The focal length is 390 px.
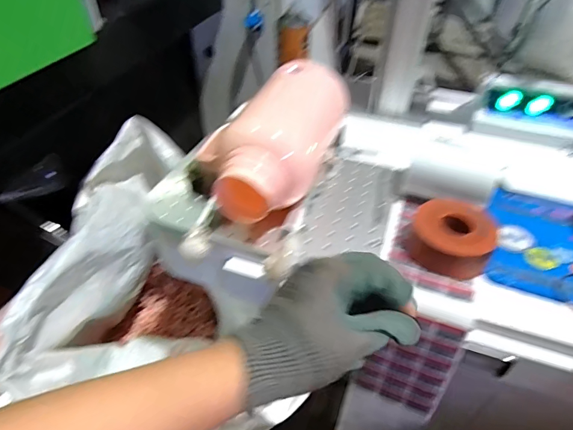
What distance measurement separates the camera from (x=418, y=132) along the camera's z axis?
683mm

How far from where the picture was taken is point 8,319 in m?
0.578

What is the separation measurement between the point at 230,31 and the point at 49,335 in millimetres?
1039

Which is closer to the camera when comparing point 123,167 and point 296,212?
point 296,212

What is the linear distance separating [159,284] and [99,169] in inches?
13.29

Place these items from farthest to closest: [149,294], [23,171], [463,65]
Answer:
[463,65] → [149,294] → [23,171]

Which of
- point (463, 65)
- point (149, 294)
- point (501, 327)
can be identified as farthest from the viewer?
point (463, 65)

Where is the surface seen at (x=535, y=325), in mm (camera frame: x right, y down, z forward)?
(269, 119, 423)

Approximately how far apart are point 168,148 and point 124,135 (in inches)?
4.14

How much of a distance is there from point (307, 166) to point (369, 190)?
0.133 meters

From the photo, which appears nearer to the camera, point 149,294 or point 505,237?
point 505,237

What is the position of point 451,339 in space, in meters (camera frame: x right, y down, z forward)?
(0.188, 0.141, 0.446)

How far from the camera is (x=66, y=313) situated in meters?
0.686

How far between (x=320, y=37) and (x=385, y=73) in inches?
51.86

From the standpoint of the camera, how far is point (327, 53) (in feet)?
6.537

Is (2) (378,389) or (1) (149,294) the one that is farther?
(1) (149,294)

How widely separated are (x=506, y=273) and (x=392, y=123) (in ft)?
1.176

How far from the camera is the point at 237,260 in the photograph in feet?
1.690

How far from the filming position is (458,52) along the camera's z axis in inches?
73.28

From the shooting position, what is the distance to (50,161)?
2.638 feet

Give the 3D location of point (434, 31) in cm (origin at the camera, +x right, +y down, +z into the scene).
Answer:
(70.2, -87.0, 185.4)

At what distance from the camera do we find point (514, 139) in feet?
2.272

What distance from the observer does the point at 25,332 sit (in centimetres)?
58.6
